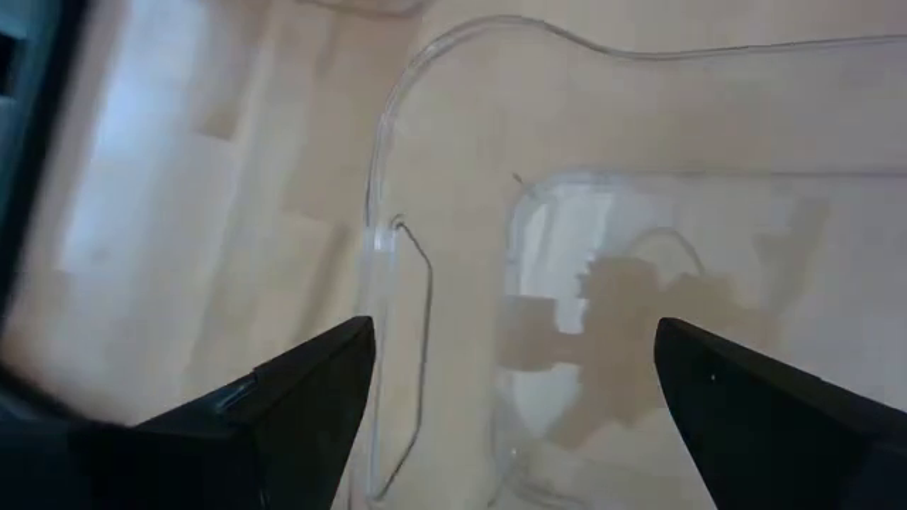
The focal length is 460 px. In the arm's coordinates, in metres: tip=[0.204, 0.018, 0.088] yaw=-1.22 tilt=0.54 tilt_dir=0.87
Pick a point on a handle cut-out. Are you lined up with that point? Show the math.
Handle cut-out: at (407, 333)
Going straight down, the gripper lands at: (546, 327)
Gap right in the image ≈ -0.067 m
Gap up in the image ≈ -0.003 m
Image right, in the arm's axes = (cos(yaw), sin(yaw)) = (cos(-1.22), sin(-1.22)) = (0.344, -0.939)
Image up, in the arm's axes = (-sin(yaw), cos(yaw)) = (0.939, 0.344)
Move = gap right * image right + gap up * image up = -0.067 * (0.344, -0.939) + (-0.003) * (0.939, 0.344) = (-0.026, 0.062) m
New position = tip + move = (0.204, 0.018) + (-0.026, 0.062) = (0.178, 0.080) m
Length of the move = sqrt((-0.026)^2 + 0.062^2) = 0.067 m
Lined up (within 0.02 m)? 0.067 >= 0.02, so no
